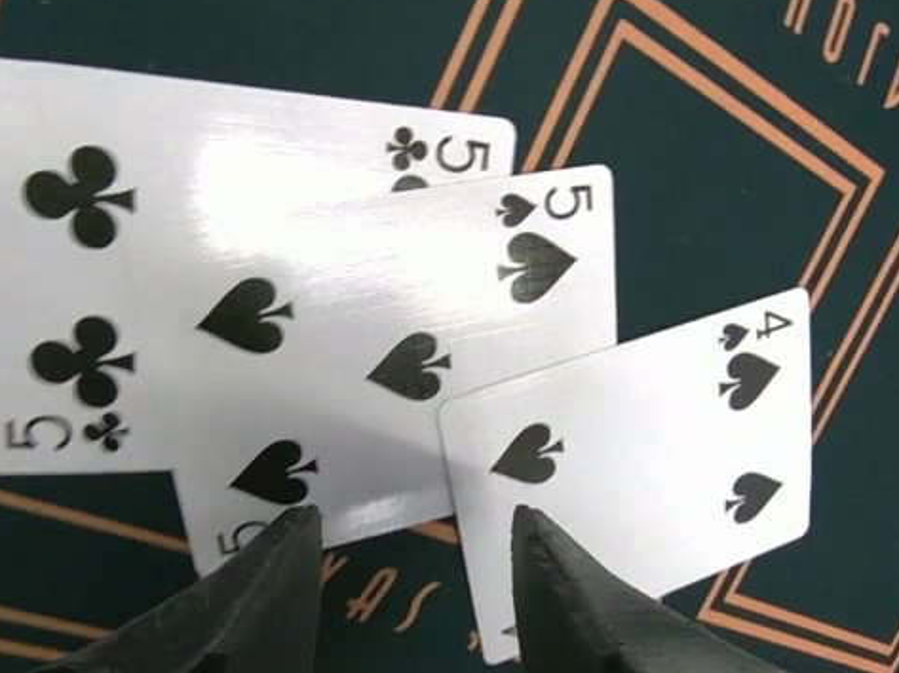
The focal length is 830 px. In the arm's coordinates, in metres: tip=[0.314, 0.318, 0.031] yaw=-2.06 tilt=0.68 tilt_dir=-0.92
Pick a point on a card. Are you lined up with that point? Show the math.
Card: at (645, 442)
Going straight down, the gripper lands at: (387, 544)
Gap right in the image ≈ 0.057 m
Gap up in the image ≈ 0.017 m
Image right, in the arm's axes = (cos(yaw), sin(yaw)) = (cos(-2.06), sin(-2.06)) = (-0.470, -0.883)
Image up, in the arm's axes = (-sin(yaw), cos(yaw)) = (0.883, -0.470)
Move = gap right * image right + gap up * image up = 0.057 * (-0.470, -0.883) + 0.017 * (0.883, -0.470) = (-0.012, -0.058) m
Goal = tip + move = (0.314, 0.318) + (-0.012, -0.058) = (0.302, 0.260) m
Distance to move = sqrt((-0.012)^2 + (-0.058)^2) = 0.059 m
Lined up (within 0.02 m)? 0.059 >= 0.02, so no
